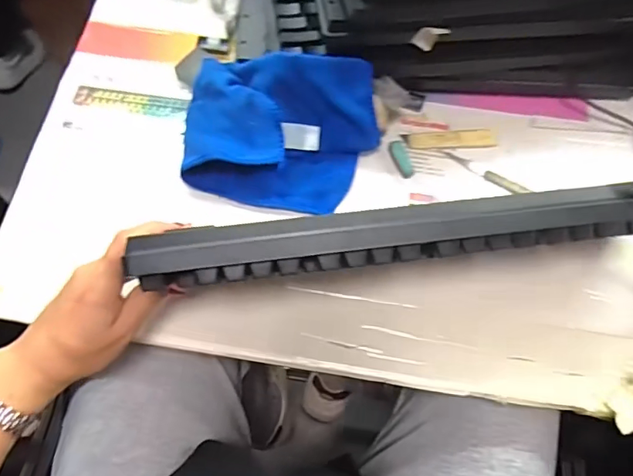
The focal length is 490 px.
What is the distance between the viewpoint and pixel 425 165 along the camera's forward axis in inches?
20.07

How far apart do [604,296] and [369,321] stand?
227mm

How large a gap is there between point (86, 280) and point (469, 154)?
387 mm

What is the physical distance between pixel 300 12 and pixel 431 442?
0.441 m

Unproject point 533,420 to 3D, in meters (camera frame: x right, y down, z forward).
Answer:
(0.212, 0.179, 0.477)

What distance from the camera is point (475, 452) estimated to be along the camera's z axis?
0.453m

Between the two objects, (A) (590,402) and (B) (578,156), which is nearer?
(A) (590,402)

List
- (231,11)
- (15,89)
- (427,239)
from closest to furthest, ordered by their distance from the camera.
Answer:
(427,239) < (231,11) < (15,89)

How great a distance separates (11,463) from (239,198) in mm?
515

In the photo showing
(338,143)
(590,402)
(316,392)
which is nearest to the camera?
(590,402)

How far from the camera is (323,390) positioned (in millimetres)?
832

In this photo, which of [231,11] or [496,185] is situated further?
[231,11]

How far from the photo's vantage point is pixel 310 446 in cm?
107.8

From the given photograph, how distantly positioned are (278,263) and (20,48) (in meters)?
1.383

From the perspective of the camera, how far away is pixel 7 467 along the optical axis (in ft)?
2.175

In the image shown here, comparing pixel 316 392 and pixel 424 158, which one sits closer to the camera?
pixel 424 158

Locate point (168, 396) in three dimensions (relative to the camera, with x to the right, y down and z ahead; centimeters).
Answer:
(-14.0, 15.0, 46.0)

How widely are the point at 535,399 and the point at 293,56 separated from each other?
0.377 meters

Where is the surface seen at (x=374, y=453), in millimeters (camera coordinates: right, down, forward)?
(62, 227, 515)

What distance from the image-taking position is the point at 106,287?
13.89 inches

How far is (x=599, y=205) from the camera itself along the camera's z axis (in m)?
0.347

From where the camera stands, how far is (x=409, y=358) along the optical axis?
44.0cm

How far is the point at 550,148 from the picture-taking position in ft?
1.739
